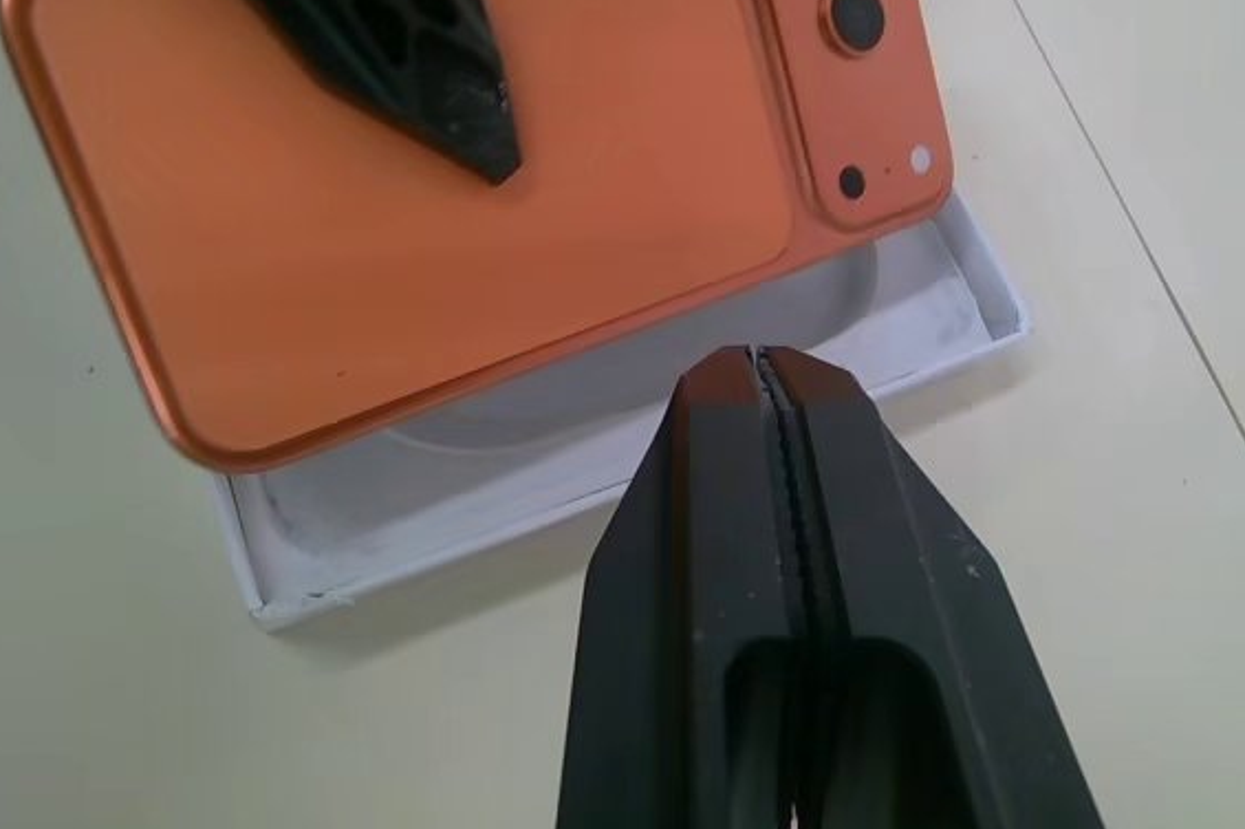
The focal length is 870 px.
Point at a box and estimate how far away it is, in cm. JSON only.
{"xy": [377, 510], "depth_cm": 16.7}
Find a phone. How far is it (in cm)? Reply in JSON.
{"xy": [712, 36], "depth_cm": 16.1}
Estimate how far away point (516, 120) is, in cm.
13.8
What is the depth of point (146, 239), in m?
0.116
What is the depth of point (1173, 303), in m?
0.270
